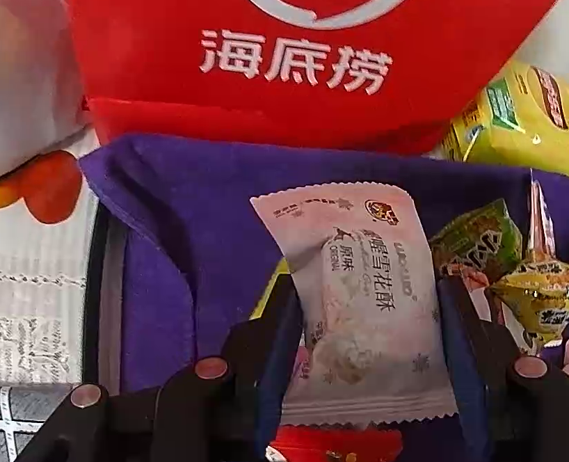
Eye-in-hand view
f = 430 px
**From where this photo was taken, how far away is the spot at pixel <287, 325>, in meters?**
Around 0.099 m

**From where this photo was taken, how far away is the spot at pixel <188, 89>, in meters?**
Around 0.212 m

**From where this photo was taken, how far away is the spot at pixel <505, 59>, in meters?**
Around 0.191 m

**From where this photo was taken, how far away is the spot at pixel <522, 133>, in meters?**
Around 0.279 m

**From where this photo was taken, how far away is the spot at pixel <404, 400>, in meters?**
Around 0.103 m

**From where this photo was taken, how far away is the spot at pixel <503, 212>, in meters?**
Around 0.213 m

